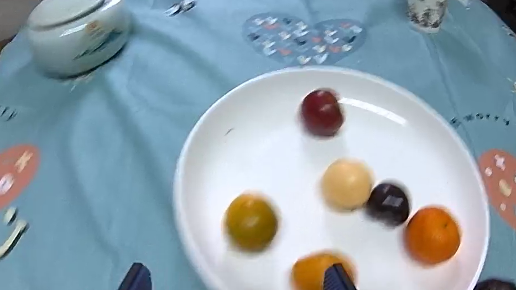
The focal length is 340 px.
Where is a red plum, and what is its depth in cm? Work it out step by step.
Pixel: (322, 112)
Endpoints: (313, 90), (328, 137)
Apparent span = √((328 − 313)² + (137 − 90)²) = 49 px
Actual span ≈ 4.3 cm
Depth = focal length × actual span / apparent span = 340 × 4.3 / 49 = 29.8 cm
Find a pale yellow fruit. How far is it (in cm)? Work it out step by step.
Pixel: (347, 184)
Endpoints: (344, 159), (348, 211)
Apparent span = √((348 − 344)² + (211 − 159)²) = 52 px
Actual span ≈ 4.0 cm
Depth = focal length × actual span / apparent span = 340 × 4.0 / 52 = 26.2 cm
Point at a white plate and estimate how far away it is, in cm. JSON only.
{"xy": [247, 140], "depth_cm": 29.7}
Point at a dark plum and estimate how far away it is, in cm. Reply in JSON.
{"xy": [388, 203], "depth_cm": 23.7}
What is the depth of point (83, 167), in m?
0.287
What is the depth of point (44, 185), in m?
0.277
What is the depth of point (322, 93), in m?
0.281
